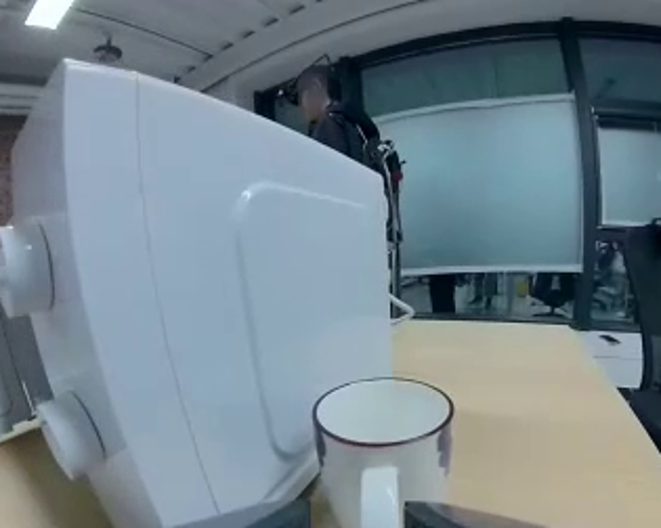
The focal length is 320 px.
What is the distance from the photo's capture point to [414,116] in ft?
8.38

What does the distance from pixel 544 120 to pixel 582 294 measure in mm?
1291

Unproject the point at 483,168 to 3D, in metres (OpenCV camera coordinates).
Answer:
(1.125, -0.760, 2.312)

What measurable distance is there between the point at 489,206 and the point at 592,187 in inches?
29.46

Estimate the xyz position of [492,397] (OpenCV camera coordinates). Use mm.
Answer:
(188, 146, 319)

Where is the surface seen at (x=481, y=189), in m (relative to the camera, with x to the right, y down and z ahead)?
(1.119, -0.602, 2.329)

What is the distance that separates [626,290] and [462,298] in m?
1.26

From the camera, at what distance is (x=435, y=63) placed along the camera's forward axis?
250.6cm

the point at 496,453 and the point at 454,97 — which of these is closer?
the point at 496,453

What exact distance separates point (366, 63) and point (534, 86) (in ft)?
4.54

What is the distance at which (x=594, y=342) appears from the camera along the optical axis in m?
1.74

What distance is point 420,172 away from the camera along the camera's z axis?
2.55 meters

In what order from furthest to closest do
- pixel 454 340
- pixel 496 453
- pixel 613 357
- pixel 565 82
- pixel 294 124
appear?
1. pixel 294 124
2. pixel 565 82
3. pixel 613 357
4. pixel 454 340
5. pixel 496 453

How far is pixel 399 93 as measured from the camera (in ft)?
8.79

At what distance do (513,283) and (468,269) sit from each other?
364 millimetres

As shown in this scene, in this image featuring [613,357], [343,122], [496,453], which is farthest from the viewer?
[613,357]

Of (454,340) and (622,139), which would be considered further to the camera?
(622,139)

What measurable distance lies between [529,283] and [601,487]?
2.45 meters

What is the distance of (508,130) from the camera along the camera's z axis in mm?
2206

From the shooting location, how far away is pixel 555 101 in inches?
79.67

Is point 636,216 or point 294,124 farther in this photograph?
point 294,124

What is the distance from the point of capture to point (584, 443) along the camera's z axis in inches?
8.03

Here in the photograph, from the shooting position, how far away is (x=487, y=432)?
0.25 meters
